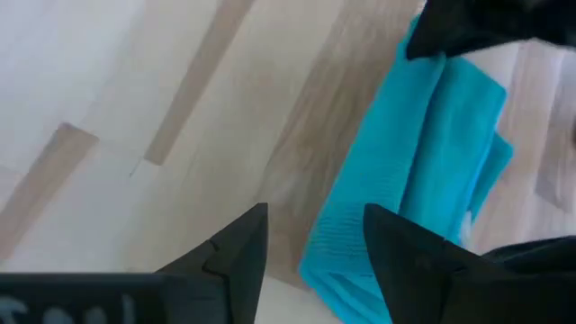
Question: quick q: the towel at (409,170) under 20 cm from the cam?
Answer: Yes.

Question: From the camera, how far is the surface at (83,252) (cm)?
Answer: 12.0 cm.

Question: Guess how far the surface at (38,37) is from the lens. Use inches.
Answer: 4.9 in.

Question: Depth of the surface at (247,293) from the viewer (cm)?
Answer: 7.3 cm.

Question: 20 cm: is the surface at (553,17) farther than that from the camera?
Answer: No.

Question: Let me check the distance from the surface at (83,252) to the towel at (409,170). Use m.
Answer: 0.154 m.

